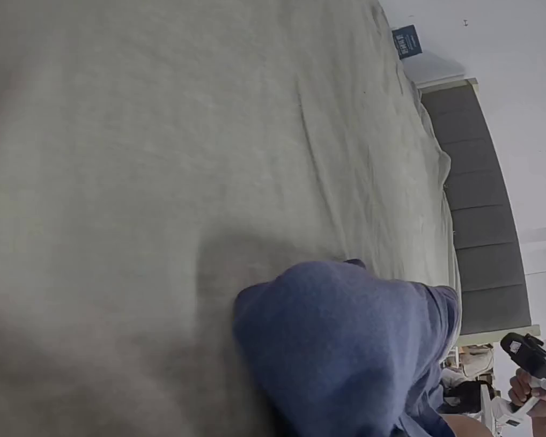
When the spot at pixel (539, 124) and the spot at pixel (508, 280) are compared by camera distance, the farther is the spot at pixel (539, 124).
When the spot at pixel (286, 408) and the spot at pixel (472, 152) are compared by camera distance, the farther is the spot at pixel (472, 152).
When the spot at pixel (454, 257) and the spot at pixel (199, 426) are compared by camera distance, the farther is the spot at pixel (454, 257).
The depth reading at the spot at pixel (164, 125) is 8cm.
